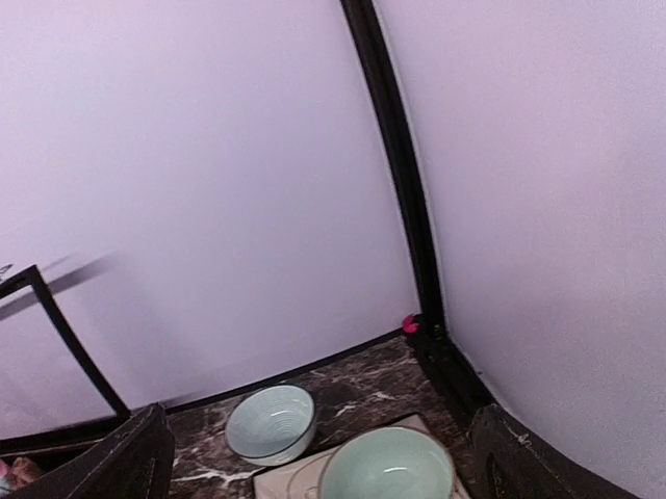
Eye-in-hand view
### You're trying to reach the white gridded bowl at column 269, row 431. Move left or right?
Left.

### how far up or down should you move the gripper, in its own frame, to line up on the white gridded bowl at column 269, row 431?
27.3 centimetres down.

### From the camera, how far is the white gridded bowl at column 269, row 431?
About 38.4 centimetres.

